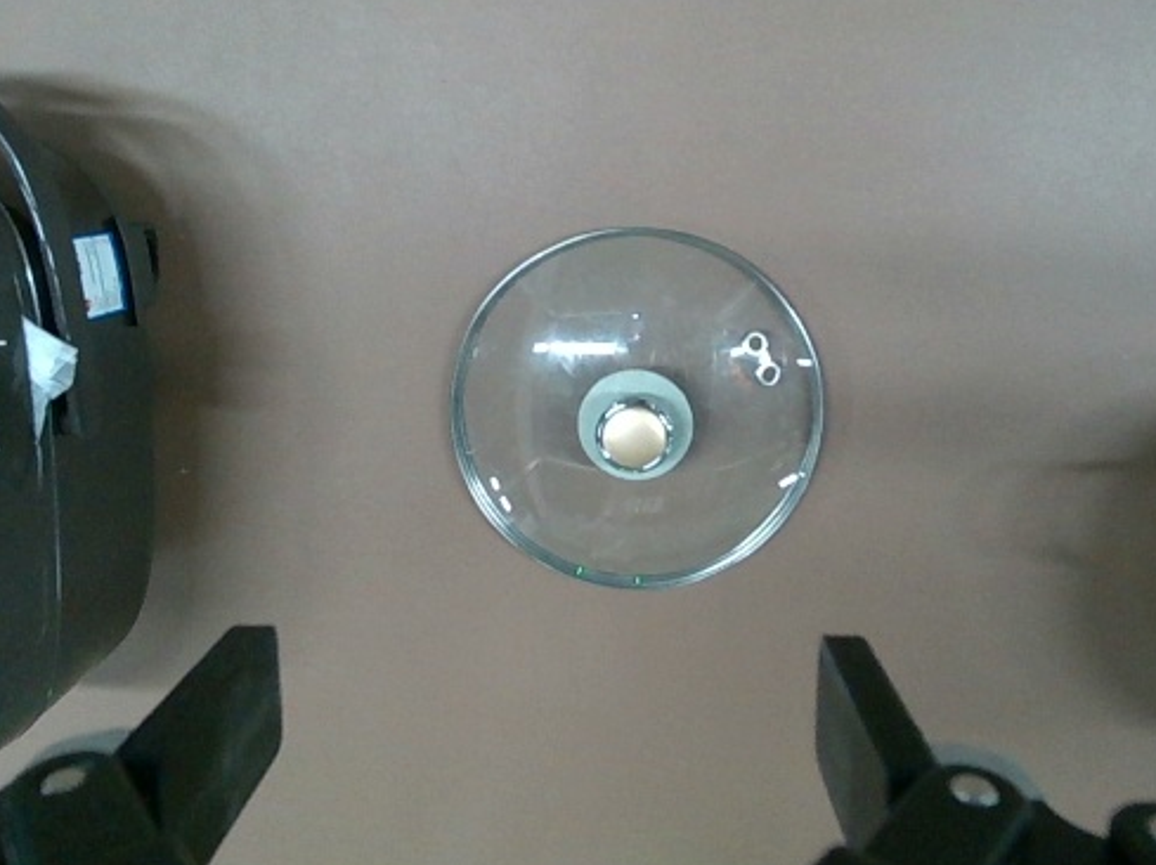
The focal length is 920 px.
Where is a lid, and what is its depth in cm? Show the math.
Pixel: (639, 393)
Edges: (455, 408), (821, 408)
Size in pixels = 821 - 455 = 366 px
Real size ≈ 23.8 cm
Distance from the camera = focal length * real size / size in pixels = 920 * 23.8 / 366 = 59.8 cm
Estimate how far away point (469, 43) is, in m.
0.563
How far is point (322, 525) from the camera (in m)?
0.622
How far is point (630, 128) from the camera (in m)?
0.567
